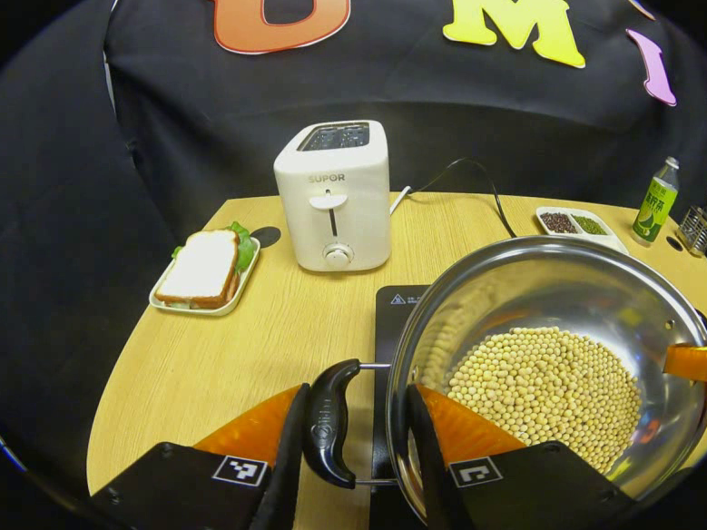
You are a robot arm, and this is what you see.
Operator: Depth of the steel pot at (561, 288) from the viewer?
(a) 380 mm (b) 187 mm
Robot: b
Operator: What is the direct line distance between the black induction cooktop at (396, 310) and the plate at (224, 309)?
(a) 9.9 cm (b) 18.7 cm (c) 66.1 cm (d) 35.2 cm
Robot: b
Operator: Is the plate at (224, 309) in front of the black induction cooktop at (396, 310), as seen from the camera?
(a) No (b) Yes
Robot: a
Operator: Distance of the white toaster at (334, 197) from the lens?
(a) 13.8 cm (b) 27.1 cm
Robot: b
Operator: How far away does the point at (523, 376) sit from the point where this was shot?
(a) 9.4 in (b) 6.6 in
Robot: b
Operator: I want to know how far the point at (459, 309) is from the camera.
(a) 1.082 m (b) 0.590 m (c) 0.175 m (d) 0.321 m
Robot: c
